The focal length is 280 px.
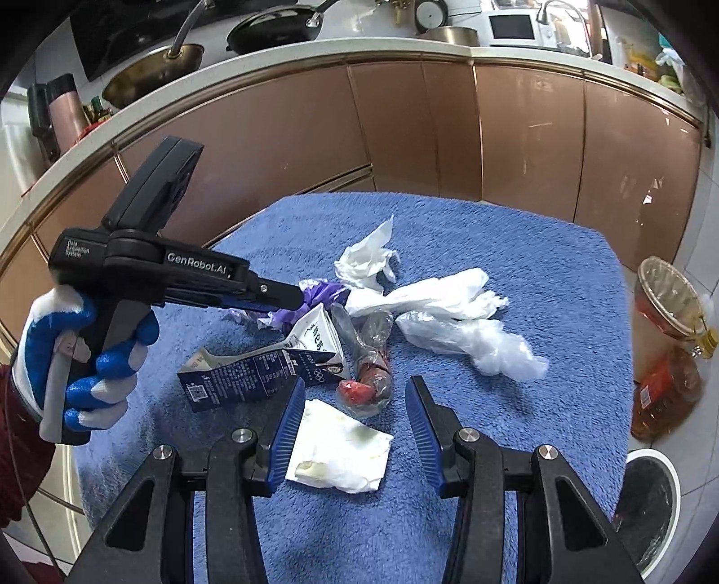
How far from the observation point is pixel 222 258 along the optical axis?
13.2cm

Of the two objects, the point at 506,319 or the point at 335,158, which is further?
the point at 335,158

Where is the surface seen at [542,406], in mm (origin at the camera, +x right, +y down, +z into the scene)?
(127, 63, 149)

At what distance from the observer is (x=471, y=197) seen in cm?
105.3

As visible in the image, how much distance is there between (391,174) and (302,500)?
2.718ft

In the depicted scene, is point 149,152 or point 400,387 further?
point 149,152

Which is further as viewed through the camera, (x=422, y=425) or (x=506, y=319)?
(x=506, y=319)

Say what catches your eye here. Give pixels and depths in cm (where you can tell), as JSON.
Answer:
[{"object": "flattened blue carton", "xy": [265, 368], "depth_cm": 19.2}, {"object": "clear wrapper", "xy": [370, 359]}, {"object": "blue towel", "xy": [561, 287], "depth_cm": 21.0}, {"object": "bin", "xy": [647, 507]}, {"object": "clear plastic bag", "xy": [476, 343]}, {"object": "stained white napkin", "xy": [341, 444], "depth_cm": 15.2}]

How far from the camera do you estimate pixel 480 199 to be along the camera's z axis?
1.099m

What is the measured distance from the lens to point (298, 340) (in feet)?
0.682

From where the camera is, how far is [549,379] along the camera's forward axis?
0.523ft

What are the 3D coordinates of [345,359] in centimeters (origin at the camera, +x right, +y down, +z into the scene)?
(-0.7, 3.2, 19.3)

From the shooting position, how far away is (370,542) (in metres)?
0.119

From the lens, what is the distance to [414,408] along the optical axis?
0.345 ft

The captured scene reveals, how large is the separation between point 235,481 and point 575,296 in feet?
0.929

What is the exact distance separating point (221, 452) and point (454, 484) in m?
0.068

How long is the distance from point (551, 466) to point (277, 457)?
0.274 feet

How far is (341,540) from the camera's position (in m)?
0.122
